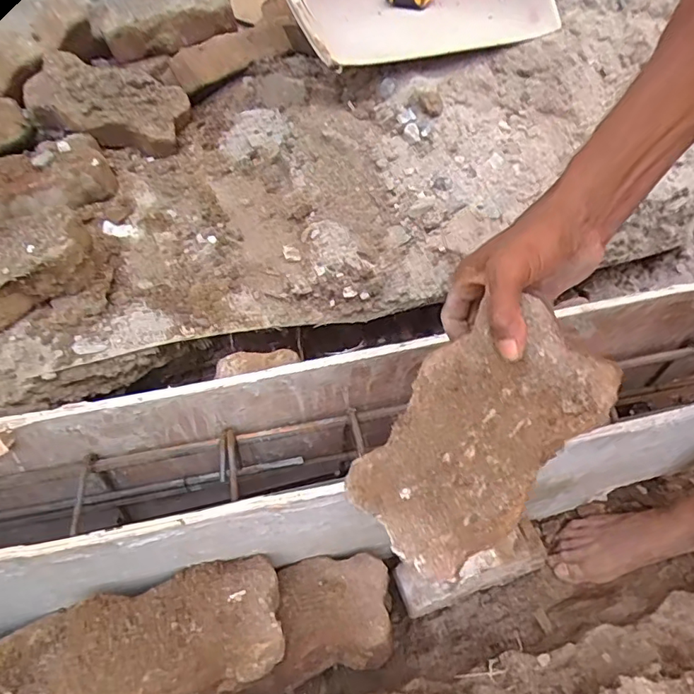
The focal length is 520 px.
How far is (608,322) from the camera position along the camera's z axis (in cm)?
65.0

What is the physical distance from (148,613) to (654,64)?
636 mm

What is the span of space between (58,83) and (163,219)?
26.6cm

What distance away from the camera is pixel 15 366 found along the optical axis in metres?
0.612

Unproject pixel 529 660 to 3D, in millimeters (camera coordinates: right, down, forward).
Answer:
(198, 340, 562)

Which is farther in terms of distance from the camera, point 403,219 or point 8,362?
point 403,219

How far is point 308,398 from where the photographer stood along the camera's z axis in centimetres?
61.9

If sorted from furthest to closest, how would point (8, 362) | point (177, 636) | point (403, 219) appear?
1. point (403, 219)
2. point (8, 362)
3. point (177, 636)

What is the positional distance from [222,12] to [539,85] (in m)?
0.548

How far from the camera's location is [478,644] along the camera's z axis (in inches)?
25.60

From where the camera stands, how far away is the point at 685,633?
1.830 ft

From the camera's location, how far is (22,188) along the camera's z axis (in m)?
0.703

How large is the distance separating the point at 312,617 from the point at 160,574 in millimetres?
176

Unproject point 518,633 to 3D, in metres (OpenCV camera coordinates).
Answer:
(0.219, 0.367, 0.664)

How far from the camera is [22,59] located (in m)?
0.812

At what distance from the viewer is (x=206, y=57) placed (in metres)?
0.826

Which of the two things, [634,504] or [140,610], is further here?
[634,504]

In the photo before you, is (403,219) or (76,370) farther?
(403,219)

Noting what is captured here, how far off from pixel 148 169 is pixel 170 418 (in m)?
0.414

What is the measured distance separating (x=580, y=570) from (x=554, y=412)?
0.502m

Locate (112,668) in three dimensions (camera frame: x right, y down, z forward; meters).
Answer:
(-0.215, 0.295, 0.477)

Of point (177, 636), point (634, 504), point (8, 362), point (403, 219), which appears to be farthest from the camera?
point (634, 504)

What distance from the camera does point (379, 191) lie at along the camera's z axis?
72.7 cm
